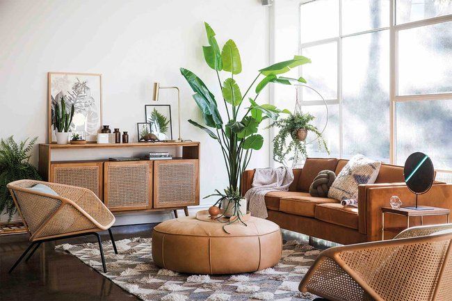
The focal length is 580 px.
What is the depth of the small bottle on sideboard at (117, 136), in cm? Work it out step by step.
Edge pixels: (116, 128), (118, 143)
Real span ≈ 17.6 cm
Apparent span = √((118 - 116)² + (143 - 128)²) = 15 px
Depth = focal length × real span / apparent span = 580 × 17.6 / 15 = 680.5 cm
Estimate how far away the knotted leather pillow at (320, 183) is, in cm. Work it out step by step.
Edge pixels: (328, 169), (316, 196)
Real span ≈ 30.9 cm
Apparent span = √((328 - 316)² + (196 - 169)²) = 30 px
Depth = focal length × real span / apparent span = 580 × 30.9 / 30 = 597.4 cm
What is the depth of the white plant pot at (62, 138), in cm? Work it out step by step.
Edge pixels: (55, 136), (69, 136)
Real span ≈ 15.2 cm
Apparent span = 69 - 55 = 14 px
Depth = focal length × real span / apparent span = 580 × 15.2 / 14 = 629.7 cm
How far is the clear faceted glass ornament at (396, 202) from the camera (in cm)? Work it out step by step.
Edge pixels: (395, 195), (395, 209)
Real span ≈ 10.9 cm
Apparent span = 209 - 195 = 14 px
Depth = focal length × real span / apparent span = 580 × 10.9 / 14 = 451.6 cm
